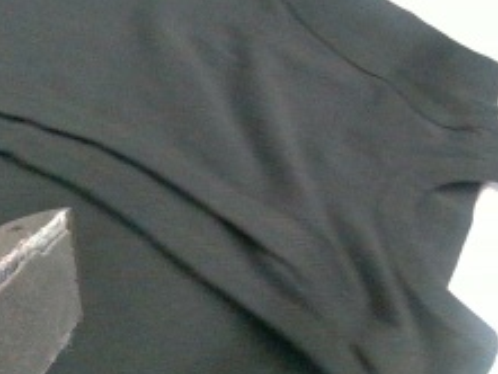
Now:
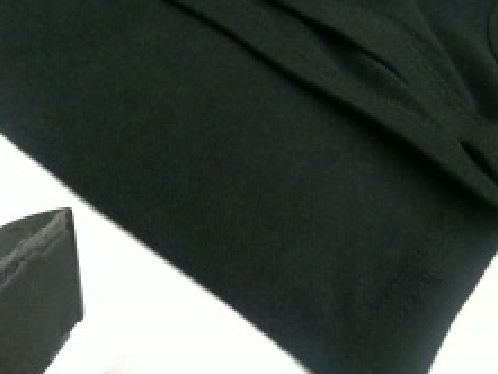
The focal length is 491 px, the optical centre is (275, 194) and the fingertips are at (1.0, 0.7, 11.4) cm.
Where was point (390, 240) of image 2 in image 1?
out of view
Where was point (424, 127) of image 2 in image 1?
[319, 331]
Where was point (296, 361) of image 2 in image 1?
out of view
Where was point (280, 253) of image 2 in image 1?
out of view
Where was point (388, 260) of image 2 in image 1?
out of view
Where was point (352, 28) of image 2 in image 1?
[259, 227]
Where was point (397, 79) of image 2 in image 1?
[296, 282]
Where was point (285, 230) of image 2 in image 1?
out of view
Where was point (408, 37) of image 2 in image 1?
[309, 236]
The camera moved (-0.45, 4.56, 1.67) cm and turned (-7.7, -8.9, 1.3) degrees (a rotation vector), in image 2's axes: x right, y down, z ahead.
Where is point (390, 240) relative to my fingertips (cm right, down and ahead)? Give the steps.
Same point in image 1: out of view, so can't triangulate
Depth by eye ≈ 14.1 cm
Right of the camera = (x − centre x) × depth / focal length = (390 − 275) × 14.1 / 491 = 3.3 cm
Down from the camera = (y − centre y) × depth / focal length = (240 − 194) × 14.1 / 491 = 1.3 cm
From the fingertips = (right, down, depth) − fingertips = (3.3, 1.3, 14.1) − (1.0, 0.7, 11.4) = (2.3, 0.6, 2.7) cm
Between the fingers? no
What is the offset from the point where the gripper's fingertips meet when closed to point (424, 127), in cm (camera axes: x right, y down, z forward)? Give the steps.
Same point in image 1: (319, 331)
Lens distortion: small
Corrected for the turn = (319, 331) rotated by (7.7, 8.9, -1.3) degrees = (398, 263)
Parallax in y = 263 − 127 = 136 px
Pixels from centre = 263 − 194 = 69 px
Depth = (focal length × move down − pixels from centre × move ahead) / parallax = (491 × 4.56 − 69 × 1.67) / 136 = (2238.96 − 115.23) / 136 = 2123.73 / 136 = 15.6 cm
Right of the camera = (x − centre x) × depth / focal length = (424 − 275) × 15.6 / 491 = 4.7 cm
Down from the camera = (y − centre y) × depth / focal length = (127 − 194) × 15.6 / 491 = -2.1 cm
From the fingertips = (right, down, depth) − fingertips = (4.7, -2.1, 15.6) − (1.0, 0.7, 11.4) = (3.7, -2.8, 4.2) cm
Between the fingers? no
